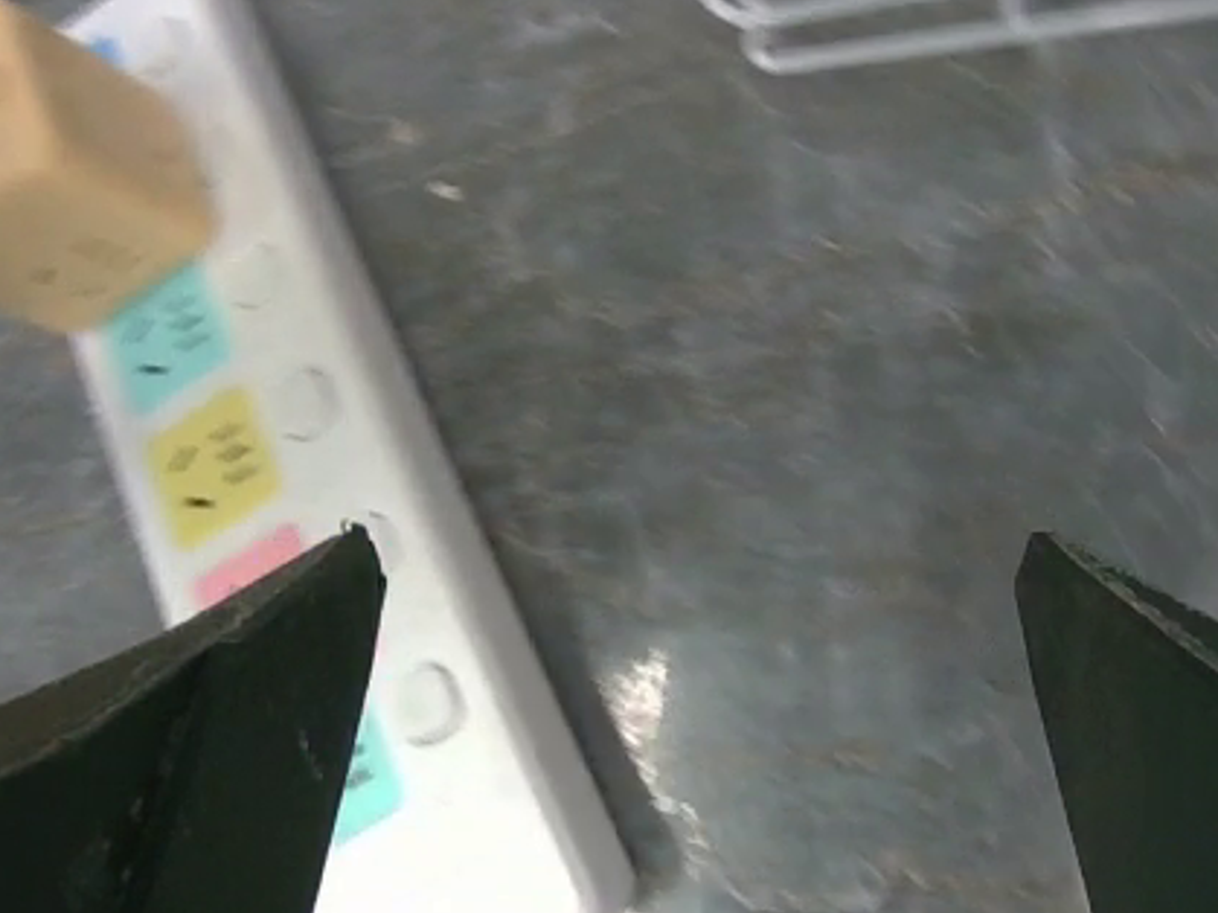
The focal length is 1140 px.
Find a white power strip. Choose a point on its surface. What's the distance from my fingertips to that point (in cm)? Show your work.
Where the fingertips would meet: pixel (698, 562), depth ≈ 14.9 cm
White power strip: pixel (263, 417), depth ≈ 29.2 cm
Ahead = object depth - fingertip depth = 29.2 - 14.9 = 14.3 cm
Right of the fingertips ≈ -11.4 cm
Down from the fingertips ≈ -1.7 cm
Straight-line distance = sqrt(ahead^2 + right^2 + down^2) = sqrt(14.3^2 + (-11.4)^2 + (-1.7)^2) = 18.4 cm
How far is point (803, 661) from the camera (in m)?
0.270
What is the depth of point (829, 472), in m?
0.278
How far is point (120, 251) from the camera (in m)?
0.290
